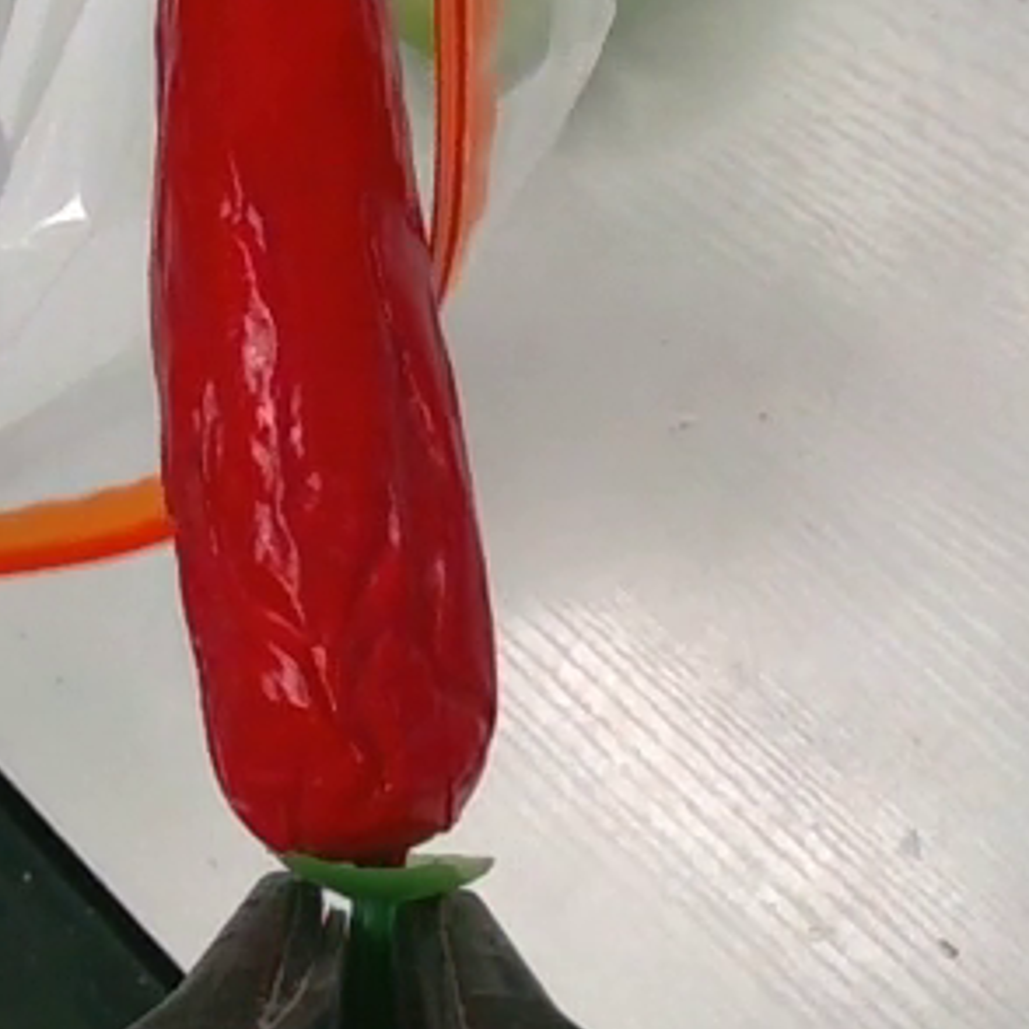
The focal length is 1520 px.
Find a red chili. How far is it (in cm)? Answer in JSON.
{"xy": [309, 390], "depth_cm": 12.5}
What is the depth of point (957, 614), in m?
0.309
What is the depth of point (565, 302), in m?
0.346
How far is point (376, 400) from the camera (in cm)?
12.5
